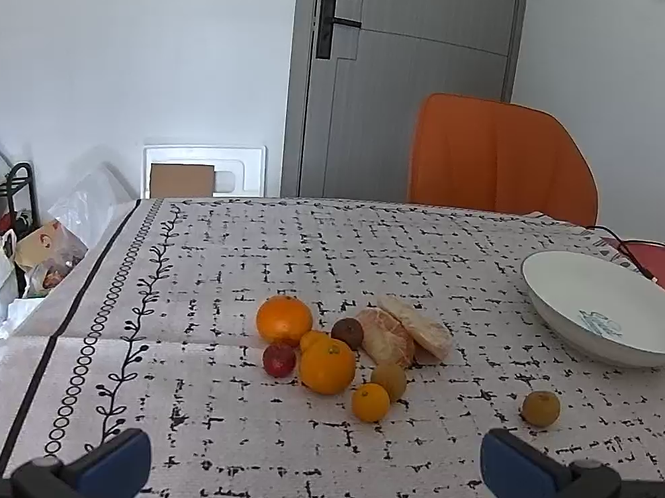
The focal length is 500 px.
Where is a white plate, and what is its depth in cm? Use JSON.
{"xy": [600, 306], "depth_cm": 49.1}
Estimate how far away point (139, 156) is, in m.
1.77
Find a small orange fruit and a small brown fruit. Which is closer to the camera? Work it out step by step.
Small orange fruit: pixel (283, 318), depth ≈ 37.7 cm
Small brown fruit: pixel (541, 406), depth ≈ 32.3 cm
Comparison: 32.3 < 37.7
Answer: small brown fruit
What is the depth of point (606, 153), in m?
1.28
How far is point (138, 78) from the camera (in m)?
1.61
